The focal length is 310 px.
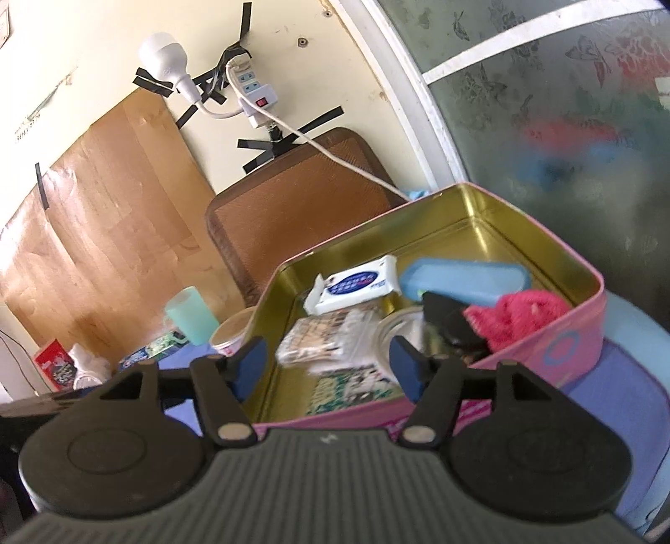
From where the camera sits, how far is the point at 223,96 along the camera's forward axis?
540 millimetres

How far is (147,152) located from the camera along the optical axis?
1.774 ft

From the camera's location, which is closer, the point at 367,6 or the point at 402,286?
the point at 402,286

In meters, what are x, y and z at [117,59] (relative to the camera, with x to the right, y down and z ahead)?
(-0.477, -0.477, 0.468)

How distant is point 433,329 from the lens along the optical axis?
25.5cm

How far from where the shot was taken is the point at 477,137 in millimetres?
465

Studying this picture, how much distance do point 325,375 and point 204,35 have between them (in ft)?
2.25

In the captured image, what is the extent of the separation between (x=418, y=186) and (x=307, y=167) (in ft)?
0.82

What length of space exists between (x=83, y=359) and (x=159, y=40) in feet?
2.28

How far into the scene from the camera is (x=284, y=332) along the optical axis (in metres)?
0.39

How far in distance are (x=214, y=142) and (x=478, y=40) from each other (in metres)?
0.51

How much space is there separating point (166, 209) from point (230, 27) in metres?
0.42

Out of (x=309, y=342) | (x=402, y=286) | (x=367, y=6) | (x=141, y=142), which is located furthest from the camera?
(x=141, y=142)

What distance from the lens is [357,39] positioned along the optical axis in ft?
1.70

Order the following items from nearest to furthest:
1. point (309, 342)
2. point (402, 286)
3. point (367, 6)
point (309, 342), point (402, 286), point (367, 6)

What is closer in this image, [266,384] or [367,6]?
[266,384]

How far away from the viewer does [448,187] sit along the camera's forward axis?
0.40 metres

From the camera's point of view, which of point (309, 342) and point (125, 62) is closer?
point (309, 342)

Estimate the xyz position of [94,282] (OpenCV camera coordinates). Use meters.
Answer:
(-0.570, 0.035, 0.610)

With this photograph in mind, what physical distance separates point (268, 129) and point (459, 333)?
0.52m

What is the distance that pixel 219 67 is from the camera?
1.613ft

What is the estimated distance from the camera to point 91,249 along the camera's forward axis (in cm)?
58.4

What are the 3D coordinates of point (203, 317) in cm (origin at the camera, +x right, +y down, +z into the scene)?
(-24.3, 9.7, 57.8)
